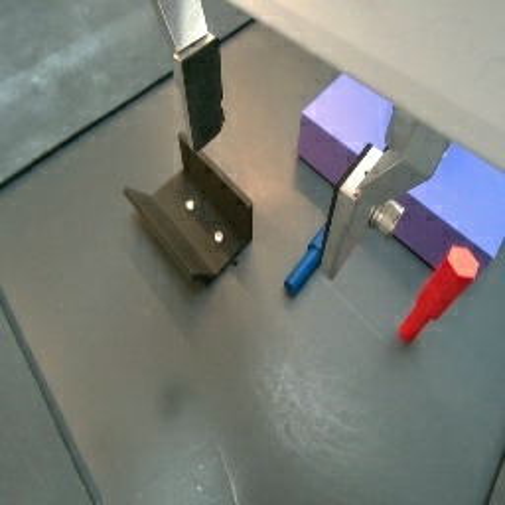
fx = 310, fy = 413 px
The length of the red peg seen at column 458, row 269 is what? 9.5 centimeters
